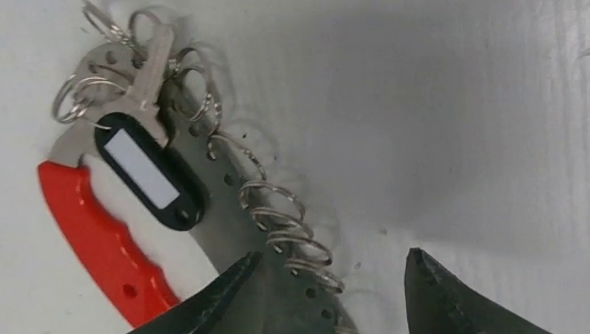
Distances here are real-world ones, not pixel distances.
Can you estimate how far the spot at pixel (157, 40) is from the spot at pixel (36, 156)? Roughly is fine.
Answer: ~3in
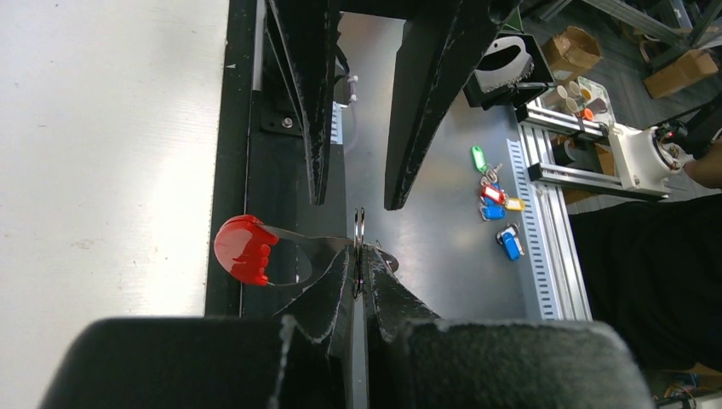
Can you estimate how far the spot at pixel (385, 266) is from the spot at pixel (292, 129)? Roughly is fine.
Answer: ~16in
